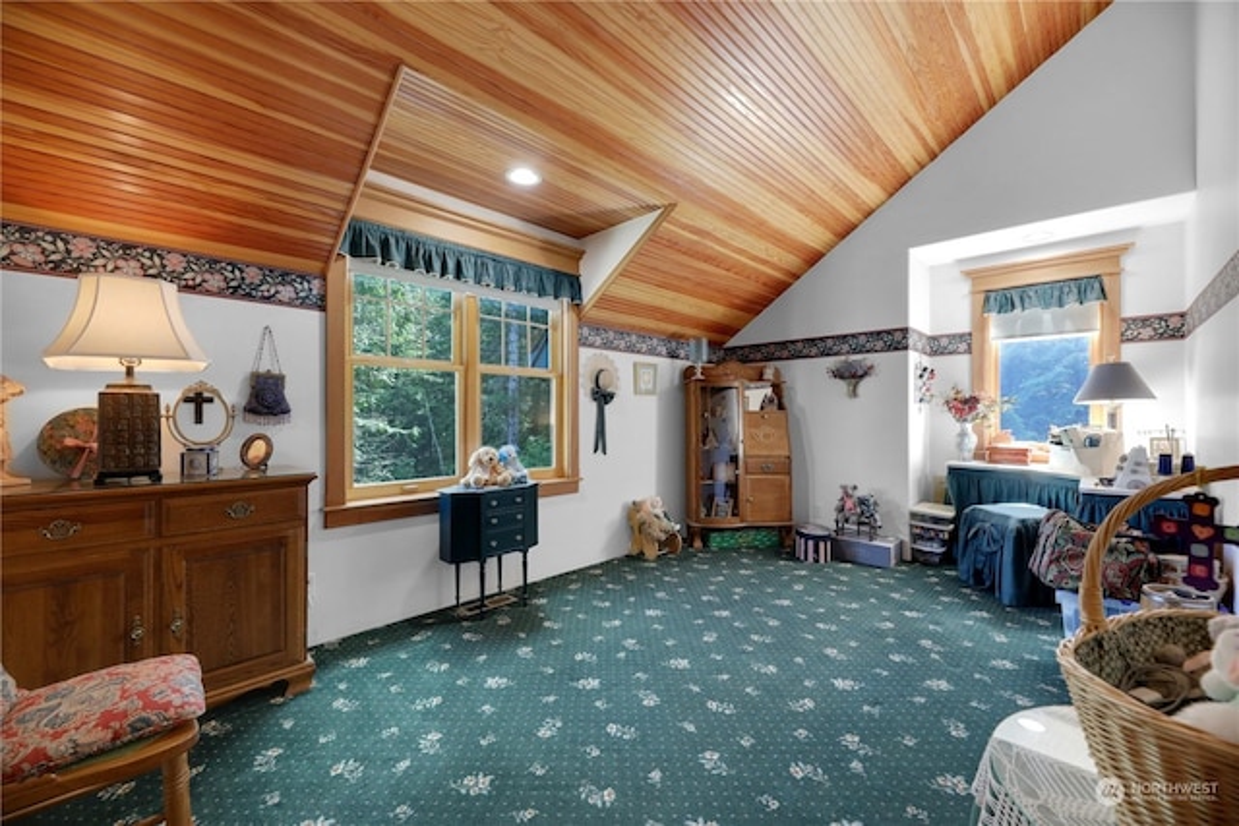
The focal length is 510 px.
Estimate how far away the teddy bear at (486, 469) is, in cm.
326.2
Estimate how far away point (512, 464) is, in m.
3.412
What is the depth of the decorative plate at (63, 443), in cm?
203.9
